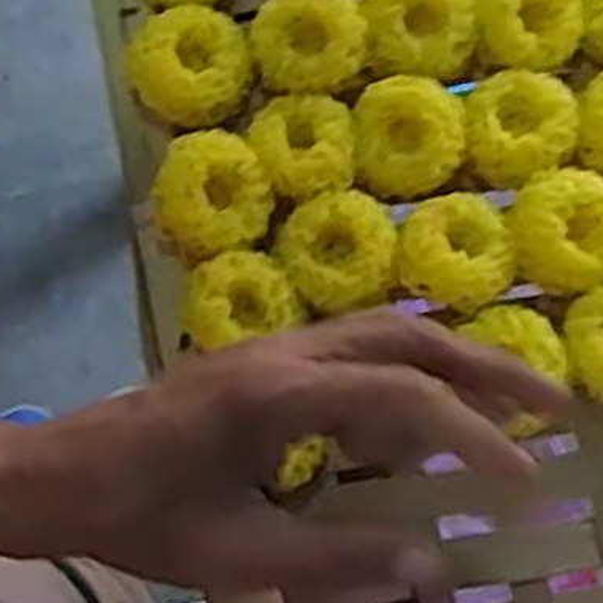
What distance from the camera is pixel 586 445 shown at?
492mm

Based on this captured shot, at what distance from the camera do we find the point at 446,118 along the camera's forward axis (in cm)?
48.5

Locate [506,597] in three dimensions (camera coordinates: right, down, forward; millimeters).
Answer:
(84, 121, 482)

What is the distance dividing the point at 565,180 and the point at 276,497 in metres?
0.217

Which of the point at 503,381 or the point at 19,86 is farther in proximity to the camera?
the point at 19,86

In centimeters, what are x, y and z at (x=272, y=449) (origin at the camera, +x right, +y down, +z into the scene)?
(-0.9, 4.3, 33.9)

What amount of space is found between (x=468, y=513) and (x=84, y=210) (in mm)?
1024

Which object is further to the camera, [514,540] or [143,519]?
[514,540]

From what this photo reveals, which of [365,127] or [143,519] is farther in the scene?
[365,127]

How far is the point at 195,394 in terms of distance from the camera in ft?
1.130

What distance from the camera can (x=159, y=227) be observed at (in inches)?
19.41

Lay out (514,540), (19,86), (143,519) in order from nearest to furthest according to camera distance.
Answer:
(143,519), (514,540), (19,86)

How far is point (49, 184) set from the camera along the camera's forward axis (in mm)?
1431

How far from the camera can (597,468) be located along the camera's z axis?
19.35 inches

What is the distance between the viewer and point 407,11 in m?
0.505

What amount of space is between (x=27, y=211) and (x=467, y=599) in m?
1.050

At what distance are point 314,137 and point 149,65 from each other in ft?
0.253

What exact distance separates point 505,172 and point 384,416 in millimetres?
194

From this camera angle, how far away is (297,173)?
48.6 centimetres

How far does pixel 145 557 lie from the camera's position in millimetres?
346

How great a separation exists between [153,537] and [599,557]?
0.728ft

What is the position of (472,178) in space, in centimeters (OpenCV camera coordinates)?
(7.4, -5.4, 50.3)

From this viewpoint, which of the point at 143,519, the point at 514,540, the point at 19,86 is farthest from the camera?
the point at 19,86
